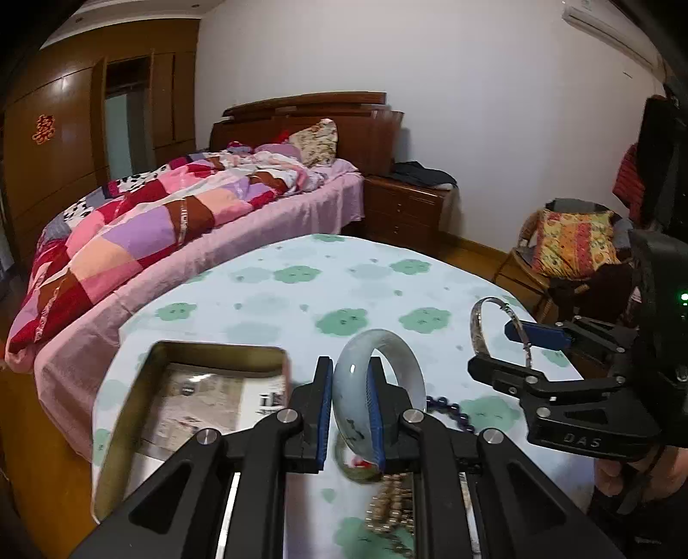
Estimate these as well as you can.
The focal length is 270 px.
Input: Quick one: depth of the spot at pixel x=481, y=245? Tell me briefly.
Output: The camera is 68 in from the spot at pixel x=481, y=245.
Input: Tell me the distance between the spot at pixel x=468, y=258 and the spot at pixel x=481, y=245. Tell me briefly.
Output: Looks like 7 in.
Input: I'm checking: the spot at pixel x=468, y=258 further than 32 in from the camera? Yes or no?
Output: Yes.
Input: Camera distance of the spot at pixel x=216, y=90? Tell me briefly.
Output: 81 in from the camera.
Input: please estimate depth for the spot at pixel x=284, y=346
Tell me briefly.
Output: About 11 in from the camera.
